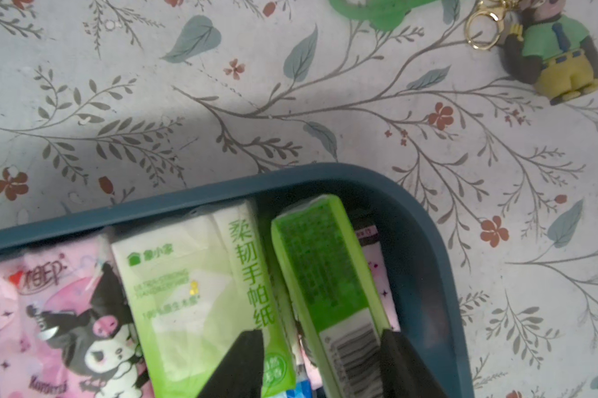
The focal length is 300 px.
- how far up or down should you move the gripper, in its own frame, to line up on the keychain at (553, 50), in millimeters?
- 73 mm up
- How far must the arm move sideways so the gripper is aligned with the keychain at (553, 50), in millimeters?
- 132 mm right
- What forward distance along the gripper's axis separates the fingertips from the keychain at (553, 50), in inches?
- 4.8 in
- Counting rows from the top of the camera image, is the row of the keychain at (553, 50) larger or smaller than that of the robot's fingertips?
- smaller
